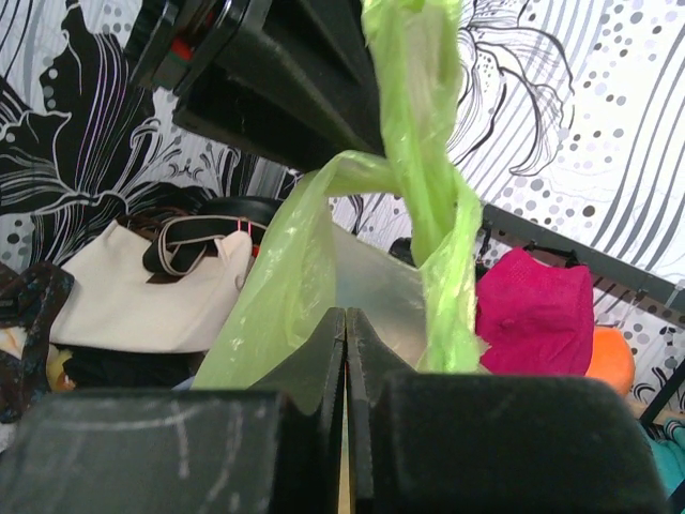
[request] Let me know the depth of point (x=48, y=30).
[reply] Point (x=48, y=30) sits 49.4 centimeters from the camera.
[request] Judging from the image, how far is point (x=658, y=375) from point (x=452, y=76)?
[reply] The direct distance between point (x=658, y=375) and point (x=452, y=76) works out to 60.9 centimeters.
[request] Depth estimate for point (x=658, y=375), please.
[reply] Point (x=658, y=375) appears at a camera distance of 55.2 centimeters.
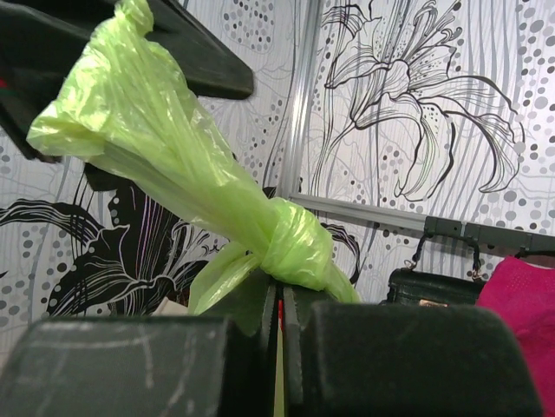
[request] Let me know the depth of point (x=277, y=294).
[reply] Point (x=277, y=294) sits 9.5 centimeters from the camera.
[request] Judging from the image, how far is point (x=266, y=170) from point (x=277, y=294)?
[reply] The direct distance between point (x=266, y=170) and point (x=277, y=294) works out to 75.7 centimeters.
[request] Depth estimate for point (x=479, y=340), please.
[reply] Point (x=479, y=340) appears at a camera distance of 3.2 centimeters.
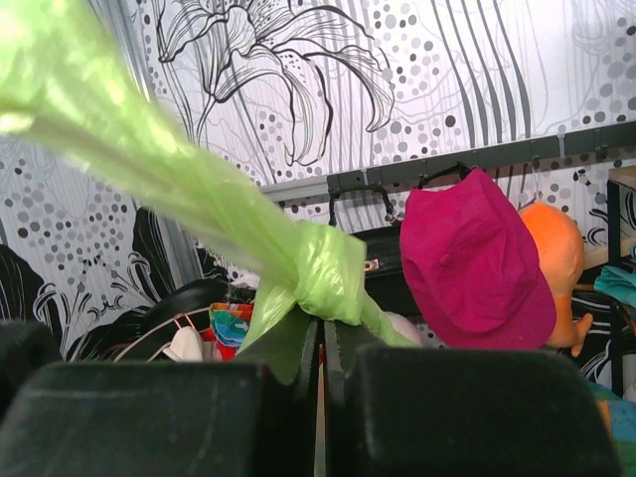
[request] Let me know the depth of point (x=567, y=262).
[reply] Point (x=567, y=262) sits 46.5 centimeters from the camera.
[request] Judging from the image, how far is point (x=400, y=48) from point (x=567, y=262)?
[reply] The direct distance between point (x=400, y=48) and point (x=567, y=262) works out to 37.1 centimeters.
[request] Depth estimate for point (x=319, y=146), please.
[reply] Point (x=319, y=146) appears at a camera distance of 65.3 centimeters.
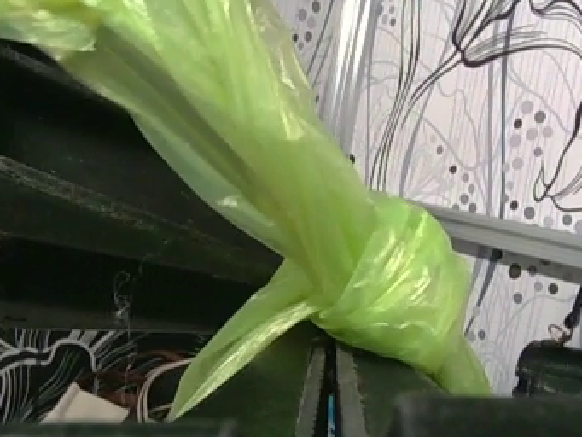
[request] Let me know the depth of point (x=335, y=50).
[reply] Point (x=335, y=50) sits 85.2 centimeters from the camera.
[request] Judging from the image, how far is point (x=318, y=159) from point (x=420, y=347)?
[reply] The direct distance between point (x=318, y=159) and point (x=420, y=347) works out to 3.3 centimeters.
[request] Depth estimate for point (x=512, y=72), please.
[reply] Point (x=512, y=72) appears at a camera distance of 70.2 centimeters.
